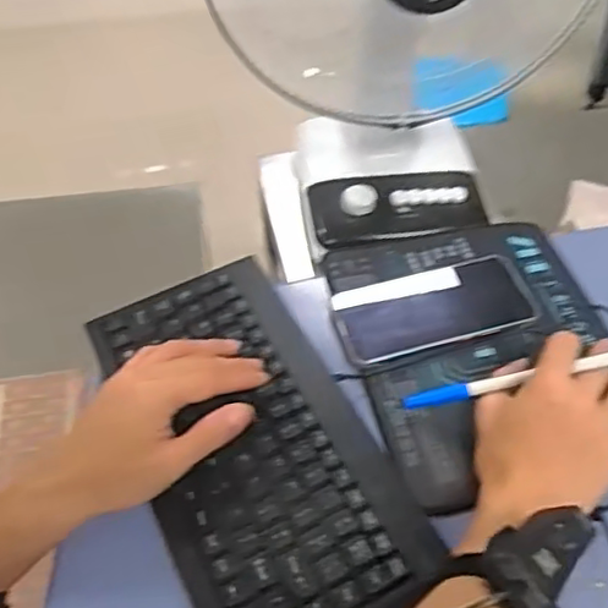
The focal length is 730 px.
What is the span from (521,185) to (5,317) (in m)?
0.796

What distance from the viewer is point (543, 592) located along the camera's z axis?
1.095 ft

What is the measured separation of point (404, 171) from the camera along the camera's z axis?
1.061m

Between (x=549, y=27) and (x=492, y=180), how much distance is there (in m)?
0.349

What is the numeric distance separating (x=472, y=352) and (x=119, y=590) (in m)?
0.301

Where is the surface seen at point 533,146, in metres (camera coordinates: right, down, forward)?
(0.375, -0.257, 1.172)

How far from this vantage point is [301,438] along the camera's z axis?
49.9 centimetres

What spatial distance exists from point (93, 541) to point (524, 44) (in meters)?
0.730

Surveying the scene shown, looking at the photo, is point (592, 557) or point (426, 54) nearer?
point (592, 557)

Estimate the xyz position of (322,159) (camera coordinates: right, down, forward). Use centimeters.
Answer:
(2.8, -22.0, 110.8)

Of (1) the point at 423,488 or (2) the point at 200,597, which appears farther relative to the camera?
(1) the point at 423,488

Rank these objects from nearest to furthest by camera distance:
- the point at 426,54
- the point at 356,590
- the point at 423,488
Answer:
the point at 356,590 < the point at 423,488 < the point at 426,54

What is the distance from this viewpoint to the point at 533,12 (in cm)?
83.4

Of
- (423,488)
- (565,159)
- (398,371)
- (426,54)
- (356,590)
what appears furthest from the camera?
(565,159)

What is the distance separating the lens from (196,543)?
0.458 m

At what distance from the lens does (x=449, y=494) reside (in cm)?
49.7

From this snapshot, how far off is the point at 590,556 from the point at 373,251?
12.15 inches

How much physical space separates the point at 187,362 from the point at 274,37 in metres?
0.494

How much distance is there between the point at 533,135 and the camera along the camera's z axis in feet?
3.867

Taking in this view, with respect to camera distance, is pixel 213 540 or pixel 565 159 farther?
pixel 565 159

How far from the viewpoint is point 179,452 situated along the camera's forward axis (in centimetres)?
46.1

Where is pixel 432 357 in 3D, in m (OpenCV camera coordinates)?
(0.099, 0.041, 0.565)

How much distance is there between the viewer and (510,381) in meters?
0.505
